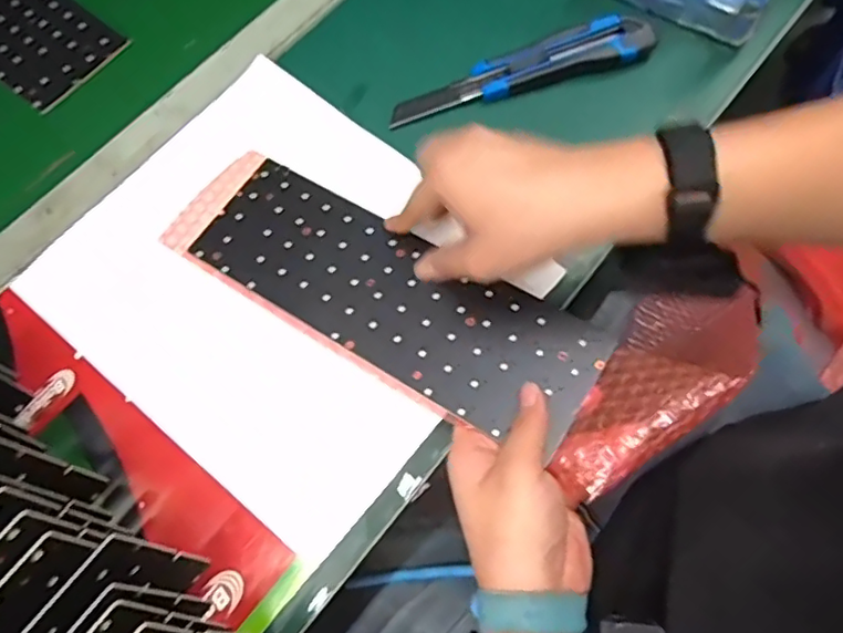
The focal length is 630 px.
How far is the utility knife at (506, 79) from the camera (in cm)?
48.2
